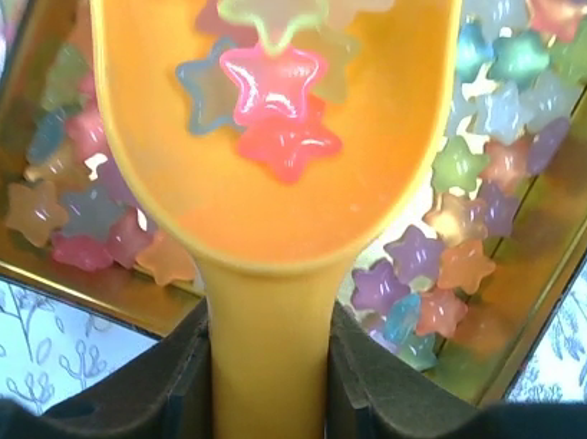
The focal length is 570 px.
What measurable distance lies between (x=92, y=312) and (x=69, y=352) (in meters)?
0.060

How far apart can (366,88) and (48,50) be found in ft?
0.365

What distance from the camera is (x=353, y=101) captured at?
0.095 metres

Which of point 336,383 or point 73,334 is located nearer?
point 336,383

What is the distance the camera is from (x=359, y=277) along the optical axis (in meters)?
0.217

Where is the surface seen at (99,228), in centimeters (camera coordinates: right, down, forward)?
(-6.6, 0.3, 19.1)

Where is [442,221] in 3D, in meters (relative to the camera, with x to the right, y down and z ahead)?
(0.055, 0.001, 0.209)

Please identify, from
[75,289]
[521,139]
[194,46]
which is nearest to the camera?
[194,46]

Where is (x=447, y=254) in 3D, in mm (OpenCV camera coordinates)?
(57, 13, 212)

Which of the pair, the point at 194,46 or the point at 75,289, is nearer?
the point at 194,46

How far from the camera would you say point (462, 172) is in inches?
8.05

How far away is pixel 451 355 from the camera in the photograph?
0.218 m

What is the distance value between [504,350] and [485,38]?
10.7 cm

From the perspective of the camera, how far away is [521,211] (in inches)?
8.26

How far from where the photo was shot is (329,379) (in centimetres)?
10.5

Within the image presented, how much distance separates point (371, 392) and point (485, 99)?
0.489 ft

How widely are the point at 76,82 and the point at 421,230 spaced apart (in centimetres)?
13.0

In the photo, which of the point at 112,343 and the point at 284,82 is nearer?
the point at 284,82

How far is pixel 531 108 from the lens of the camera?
0.663 feet

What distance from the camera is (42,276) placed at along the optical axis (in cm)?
16.4

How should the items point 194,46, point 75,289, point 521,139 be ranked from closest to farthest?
point 194,46 < point 75,289 < point 521,139

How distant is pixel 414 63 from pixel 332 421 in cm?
6.7

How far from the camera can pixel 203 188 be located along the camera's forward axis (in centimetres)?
9.3
